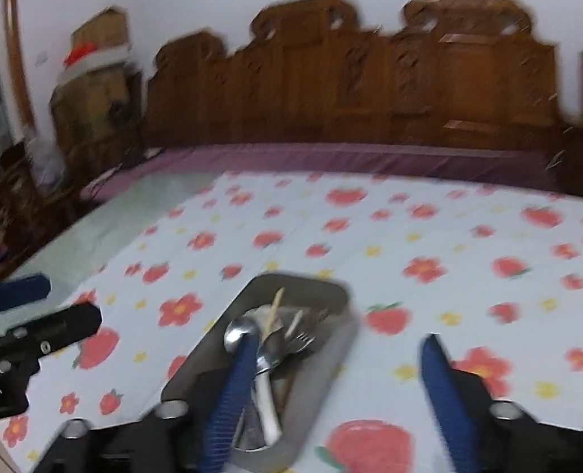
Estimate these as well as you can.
farther from camera: the point at 327,7 or the point at 231,0? Answer in JSON.
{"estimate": "point at 231,0"}

What's the distance from my viewpoint to the point at 368,232 (meters)? Round it. Answer in JSON.
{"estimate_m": 0.6}

Checking: how far is the point at 205,103 from the point at 578,448 (meters)? Round it. Answer in JSON.
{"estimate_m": 1.9}

Camera-wise, the point at 422,274 or the point at 110,177, which is closer? Answer in JSON.
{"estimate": "point at 422,274"}

If I drew a straight line from the point at 231,0 to the point at 368,232, how long would it be (meters)? Round it. Answer in JSON.
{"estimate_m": 1.5}

How far does the point at 205,103 lie from the point of view of this shot (meters)? Round it. Answer in JSON.
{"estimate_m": 1.7}

